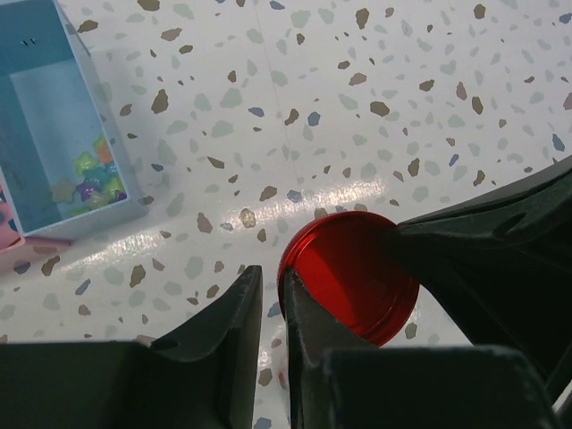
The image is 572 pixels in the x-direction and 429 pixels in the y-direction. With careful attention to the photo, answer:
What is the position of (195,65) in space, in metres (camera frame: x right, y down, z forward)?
(-0.094, -0.148, 0.338)

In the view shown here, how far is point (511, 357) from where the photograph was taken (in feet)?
0.111

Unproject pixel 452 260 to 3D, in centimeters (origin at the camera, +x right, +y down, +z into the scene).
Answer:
(5.5, 1.5, 11.9)

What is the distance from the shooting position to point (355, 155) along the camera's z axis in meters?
0.350

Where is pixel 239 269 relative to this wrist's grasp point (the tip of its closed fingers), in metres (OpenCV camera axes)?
(-0.040, 0.024, 0.173)

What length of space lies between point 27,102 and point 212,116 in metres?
0.162

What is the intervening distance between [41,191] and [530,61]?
51.3 cm

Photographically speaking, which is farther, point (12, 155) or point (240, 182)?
point (240, 182)

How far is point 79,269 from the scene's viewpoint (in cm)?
30.2

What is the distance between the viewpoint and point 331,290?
0.516 feet

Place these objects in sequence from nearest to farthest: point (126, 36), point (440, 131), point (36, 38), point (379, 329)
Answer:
point (379, 329), point (36, 38), point (126, 36), point (440, 131)

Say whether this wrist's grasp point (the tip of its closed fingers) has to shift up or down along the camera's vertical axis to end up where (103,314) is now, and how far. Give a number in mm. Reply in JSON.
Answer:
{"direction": "down", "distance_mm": 60}

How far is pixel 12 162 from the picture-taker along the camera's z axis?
0.254 meters

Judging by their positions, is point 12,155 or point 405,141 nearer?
point 12,155

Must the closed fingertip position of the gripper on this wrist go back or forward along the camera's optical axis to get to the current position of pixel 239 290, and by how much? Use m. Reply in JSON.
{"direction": "back", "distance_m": 0.036}

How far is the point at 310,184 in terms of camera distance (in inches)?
13.39

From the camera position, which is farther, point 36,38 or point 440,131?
point 440,131

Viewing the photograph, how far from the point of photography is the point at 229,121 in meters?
0.336

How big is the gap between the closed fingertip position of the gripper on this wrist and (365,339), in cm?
5.1

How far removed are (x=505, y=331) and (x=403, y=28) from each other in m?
0.365

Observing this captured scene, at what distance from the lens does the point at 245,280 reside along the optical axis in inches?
4.90

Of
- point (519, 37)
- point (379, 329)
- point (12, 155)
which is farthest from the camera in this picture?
point (519, 37)

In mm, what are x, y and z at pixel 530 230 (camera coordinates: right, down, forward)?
(52, 3, 75)

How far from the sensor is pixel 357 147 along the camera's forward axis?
0.351 metres

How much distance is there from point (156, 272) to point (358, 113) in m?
0.249

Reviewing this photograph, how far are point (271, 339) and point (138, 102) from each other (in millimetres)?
254
